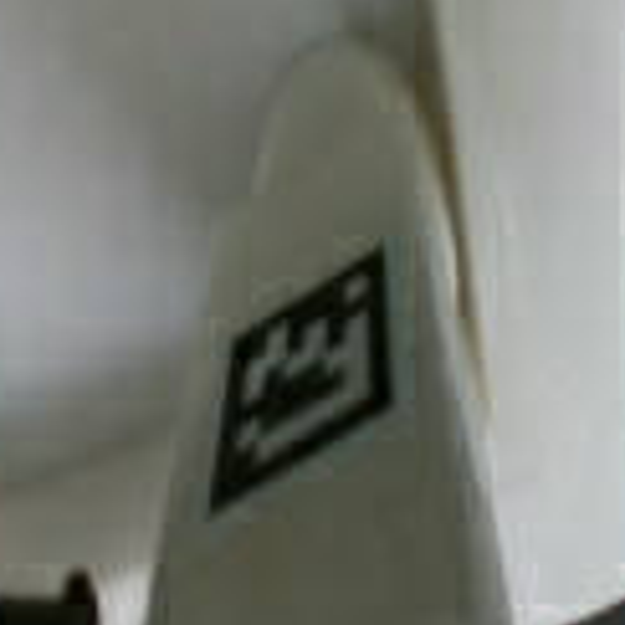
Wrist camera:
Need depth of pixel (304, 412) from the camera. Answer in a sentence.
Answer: Pixel (304, 412) sits about 3.4 inches away.
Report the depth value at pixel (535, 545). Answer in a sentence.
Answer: The camera is 5.5 inches from pixel (535, 545).
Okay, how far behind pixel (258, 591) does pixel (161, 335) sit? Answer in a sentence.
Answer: Pixel (161, 335) is 3.4 inches farther back.
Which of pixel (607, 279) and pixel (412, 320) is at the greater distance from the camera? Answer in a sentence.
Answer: Pixel (607, 279) is more distant.
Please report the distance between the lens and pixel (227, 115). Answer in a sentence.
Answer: Pixel (227, 115) sits about 5.8 inches away.
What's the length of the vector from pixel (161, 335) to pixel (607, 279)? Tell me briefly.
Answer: Around 3.3 inches.
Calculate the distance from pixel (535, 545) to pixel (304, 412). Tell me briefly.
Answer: About 2.7 inches.
